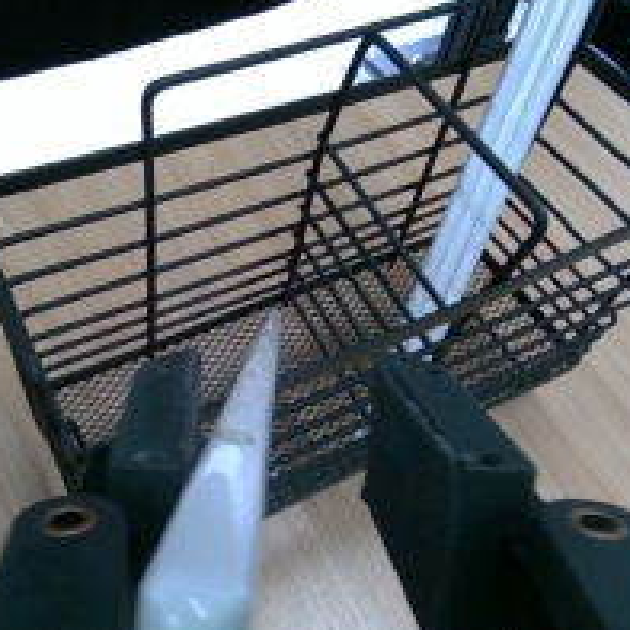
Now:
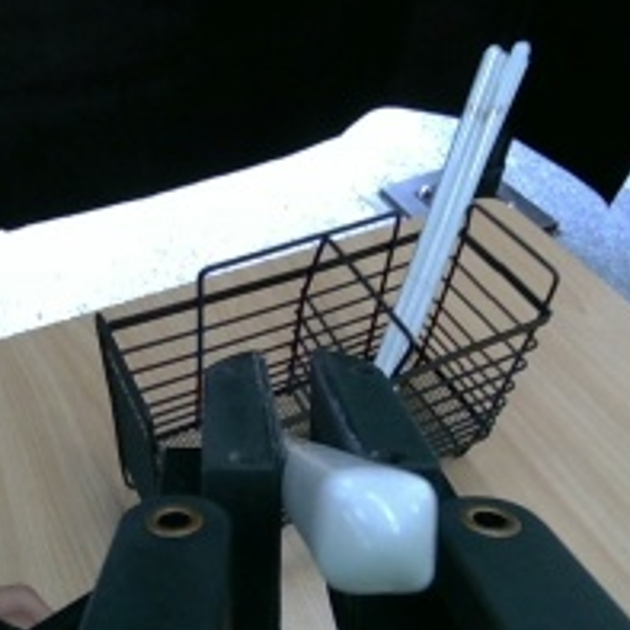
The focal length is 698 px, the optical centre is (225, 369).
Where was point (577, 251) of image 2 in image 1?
hidden
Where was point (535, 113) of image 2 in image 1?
out of view
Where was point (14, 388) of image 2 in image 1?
out of view
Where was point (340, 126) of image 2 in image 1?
out of view
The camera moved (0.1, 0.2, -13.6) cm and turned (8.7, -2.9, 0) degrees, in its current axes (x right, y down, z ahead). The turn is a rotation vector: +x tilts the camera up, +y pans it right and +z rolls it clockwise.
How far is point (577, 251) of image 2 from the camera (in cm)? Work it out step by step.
Match in image 1: hidden, so can't triangulate
Depth ≈ 155.5 cm
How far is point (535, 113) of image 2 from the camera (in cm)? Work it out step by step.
Match in image 1: out of view, so can't triangulate
Depth ≈ 138.8 cm
